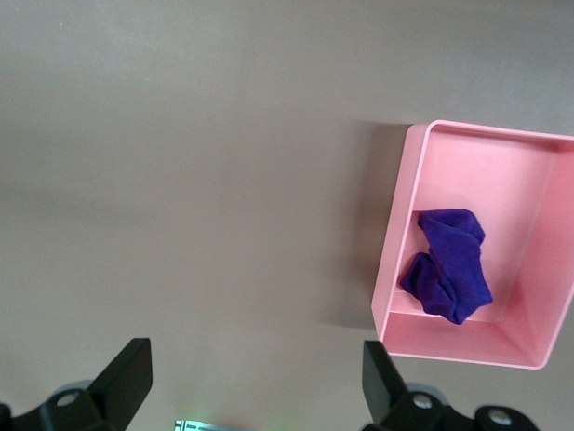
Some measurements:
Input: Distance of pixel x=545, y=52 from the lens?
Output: Approximately 47.7 cm.
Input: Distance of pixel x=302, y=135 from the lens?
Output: Approximately 51.1 cm.
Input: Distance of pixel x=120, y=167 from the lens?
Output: Approximately 52.7 cm.
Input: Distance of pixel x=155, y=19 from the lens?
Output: Approximately 47.1 cm.
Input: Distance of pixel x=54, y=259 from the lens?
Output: Approximately 57.0 cm.
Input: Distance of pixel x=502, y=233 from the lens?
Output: Approximately 55.1 cm.
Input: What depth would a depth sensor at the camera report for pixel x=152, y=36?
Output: Approximately 47.7 cm.
